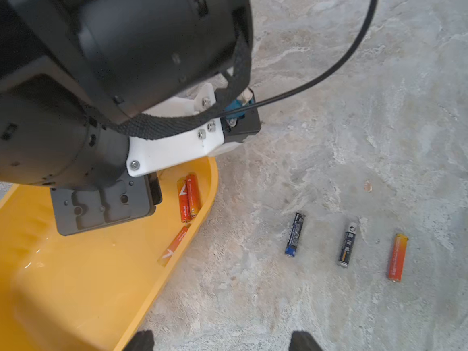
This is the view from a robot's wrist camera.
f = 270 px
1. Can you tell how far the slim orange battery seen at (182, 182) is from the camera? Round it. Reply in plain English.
In this image, the depth of the slim orange battery seen at (182, 182) is roughly 31 cm.
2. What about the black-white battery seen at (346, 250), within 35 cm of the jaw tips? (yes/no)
yes
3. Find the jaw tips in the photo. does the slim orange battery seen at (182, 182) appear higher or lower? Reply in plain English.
The slim orange battery seen at (182, 182) is higher in the photo.
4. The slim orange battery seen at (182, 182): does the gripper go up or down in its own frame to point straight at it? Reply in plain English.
For pointing at the slim orange battery seen at (182, 182), the required vertical shift in the gripper's own frame is down.
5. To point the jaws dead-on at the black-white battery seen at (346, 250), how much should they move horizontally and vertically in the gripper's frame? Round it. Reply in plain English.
To center the black-white battery seen at (346, 250) on the tool axis, the gripper moves 12 cm to the right and 8 cm down.
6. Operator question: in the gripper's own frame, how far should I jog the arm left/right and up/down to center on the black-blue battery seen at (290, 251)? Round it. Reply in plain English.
In the gripper's frame, pointing the fingers straight at the black-blue battery seen at (290, 251) calls for a shift of 7 cm to the right and 9 cm down.
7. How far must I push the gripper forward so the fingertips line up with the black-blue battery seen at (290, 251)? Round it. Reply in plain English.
The axial distance from the jaws to the black-blue battery seen at (290, 251) is 15 cm.
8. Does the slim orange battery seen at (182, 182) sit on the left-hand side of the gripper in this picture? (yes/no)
yes
